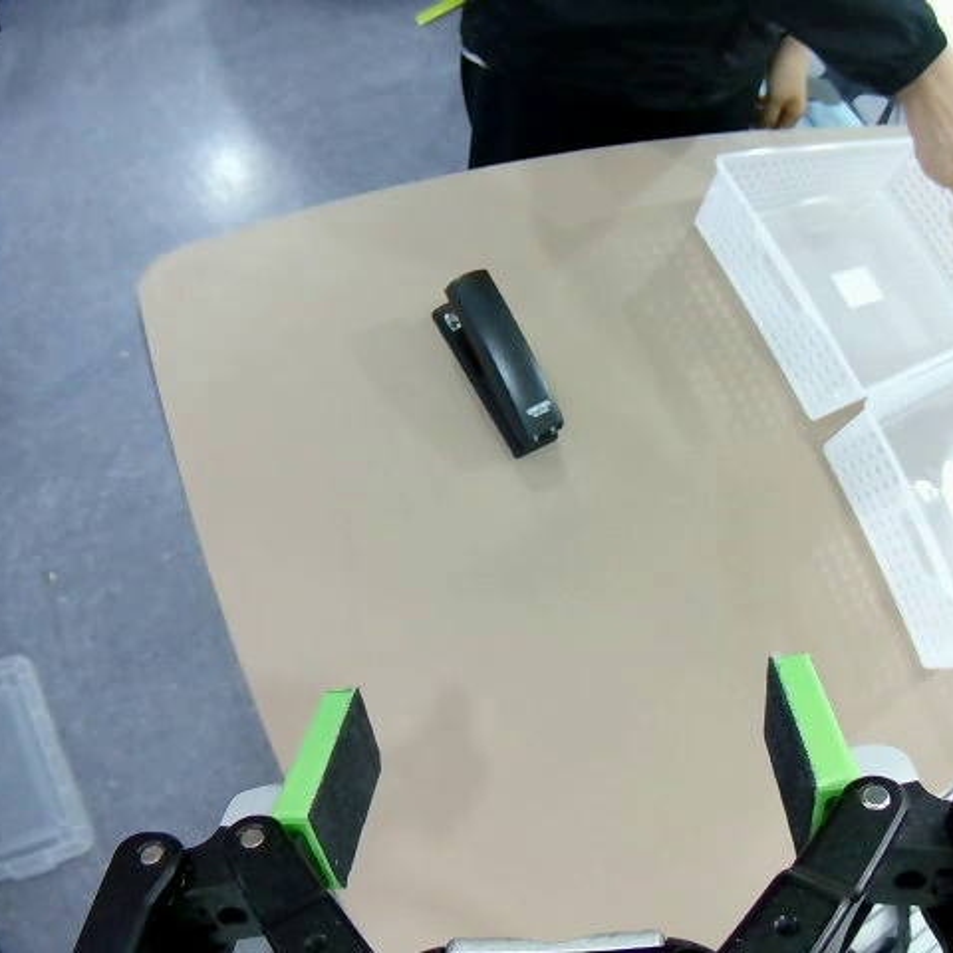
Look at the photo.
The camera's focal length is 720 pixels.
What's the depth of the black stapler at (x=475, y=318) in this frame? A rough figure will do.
17 in

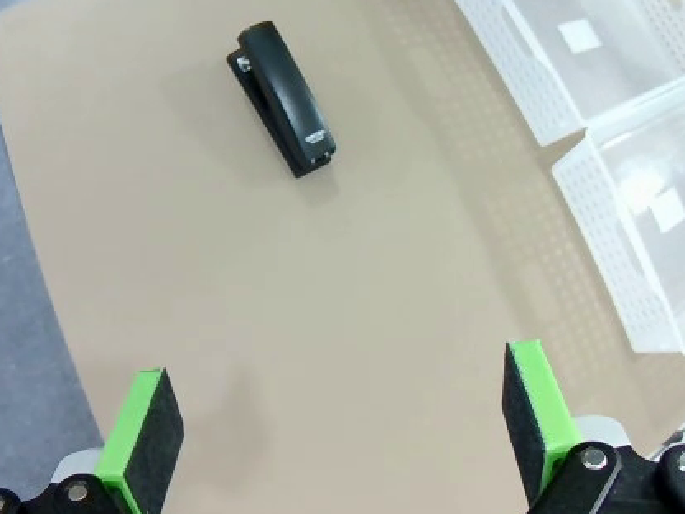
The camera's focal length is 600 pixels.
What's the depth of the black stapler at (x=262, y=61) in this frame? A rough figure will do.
17 in

